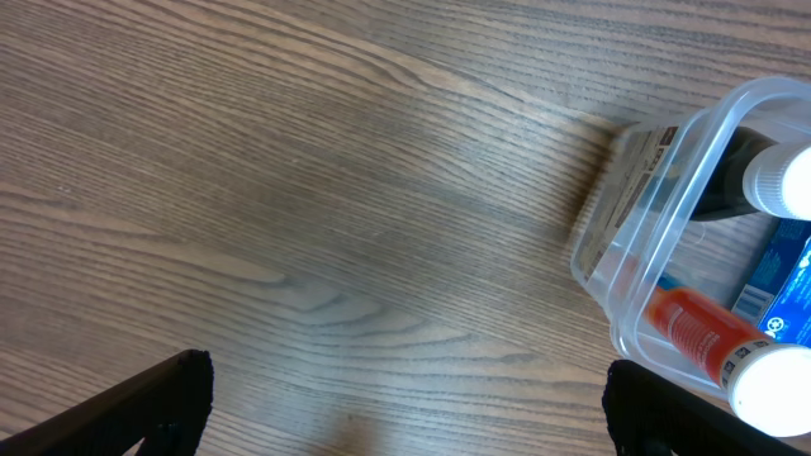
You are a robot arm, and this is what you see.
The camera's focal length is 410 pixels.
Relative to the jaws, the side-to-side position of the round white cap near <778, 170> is 0.14 m to the right.
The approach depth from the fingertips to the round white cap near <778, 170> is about 0.08 m.
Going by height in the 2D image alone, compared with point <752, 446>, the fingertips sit higher.
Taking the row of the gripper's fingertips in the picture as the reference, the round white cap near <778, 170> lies above it.
